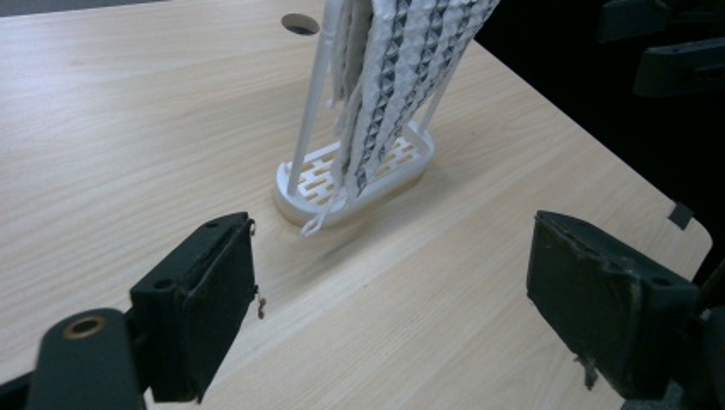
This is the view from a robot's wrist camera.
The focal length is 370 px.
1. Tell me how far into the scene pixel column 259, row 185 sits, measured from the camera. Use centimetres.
approximately 31.6 centimetres
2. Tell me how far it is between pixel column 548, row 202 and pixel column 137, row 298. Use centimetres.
approximately 41.4 centimetres
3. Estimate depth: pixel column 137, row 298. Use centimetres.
approximately 6.3 centimetres
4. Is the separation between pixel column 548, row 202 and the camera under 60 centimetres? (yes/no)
yes
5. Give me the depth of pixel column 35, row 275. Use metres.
approximately 0.232 metres
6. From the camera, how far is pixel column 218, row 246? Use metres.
approximately 0.080 metres
